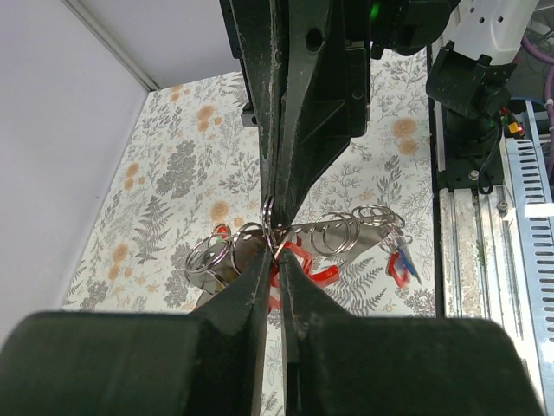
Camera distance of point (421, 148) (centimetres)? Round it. 53 cm.
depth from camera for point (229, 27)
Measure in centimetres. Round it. About 17 cm.
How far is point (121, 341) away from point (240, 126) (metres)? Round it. Looks like 0.71 m.
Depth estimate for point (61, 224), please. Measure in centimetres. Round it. Looks like 72 cm.
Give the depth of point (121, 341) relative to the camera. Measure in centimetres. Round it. Approximately 3 cm.
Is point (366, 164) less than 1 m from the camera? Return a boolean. true
